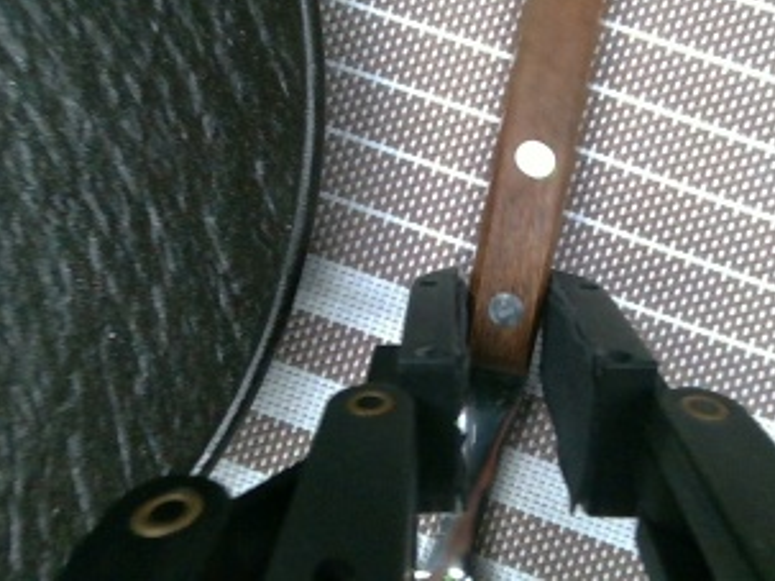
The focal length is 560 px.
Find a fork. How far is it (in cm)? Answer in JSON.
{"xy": [533, 185], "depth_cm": 8.7}
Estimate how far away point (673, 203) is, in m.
0.11
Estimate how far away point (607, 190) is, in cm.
11.4
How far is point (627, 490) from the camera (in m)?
0.07
